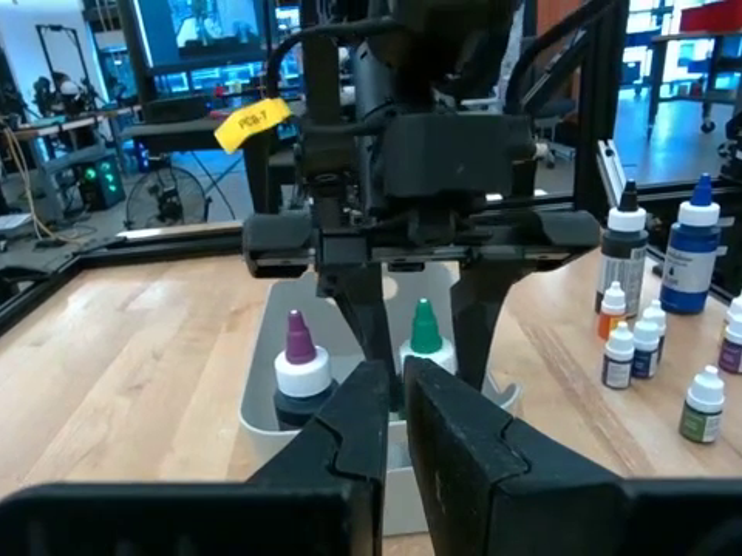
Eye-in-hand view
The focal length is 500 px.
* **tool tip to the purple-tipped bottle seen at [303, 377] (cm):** 14.1
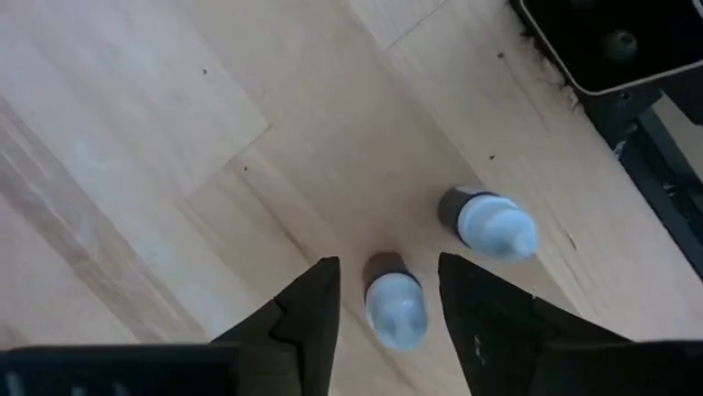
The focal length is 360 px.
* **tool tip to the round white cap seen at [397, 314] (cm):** 1.5
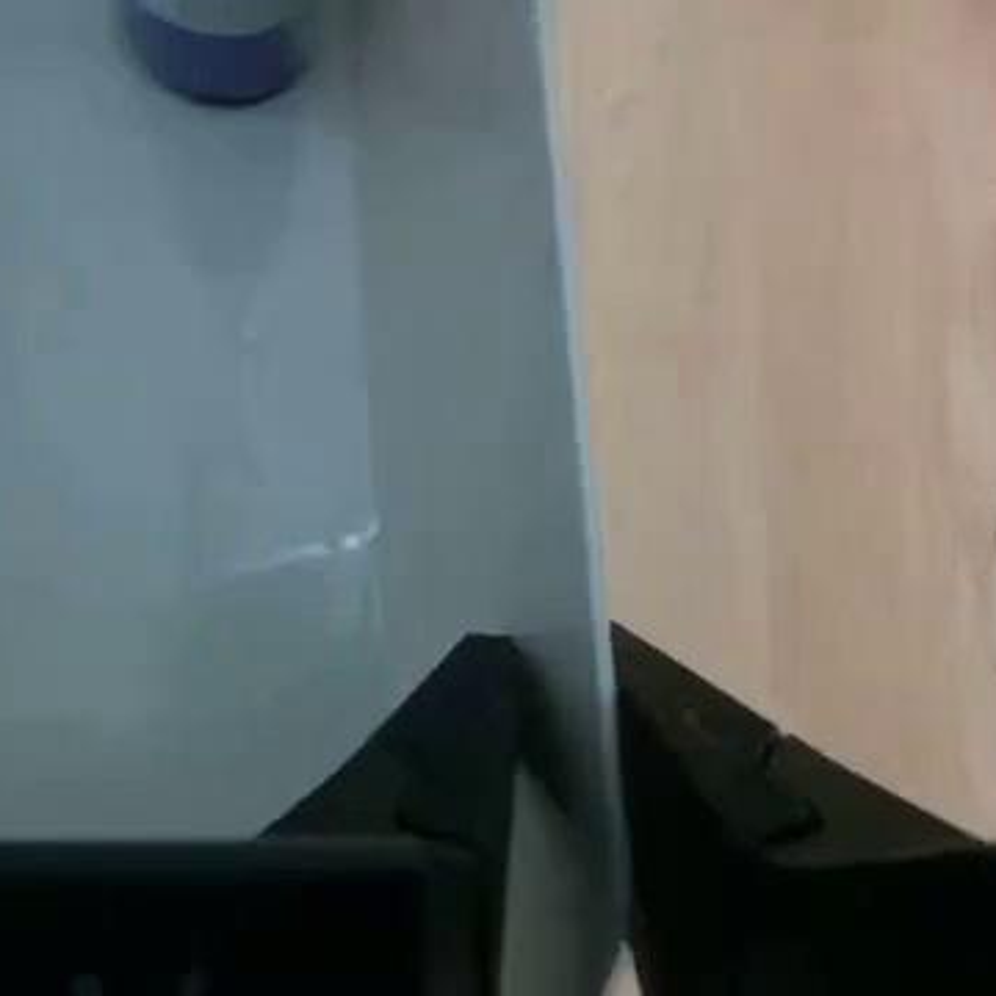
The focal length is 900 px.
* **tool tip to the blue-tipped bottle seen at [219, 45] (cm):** 11.2
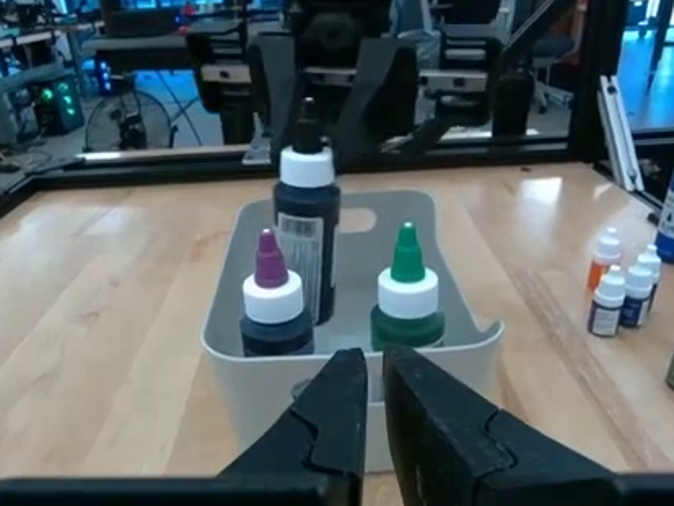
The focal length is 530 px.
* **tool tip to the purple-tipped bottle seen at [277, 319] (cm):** 13.5
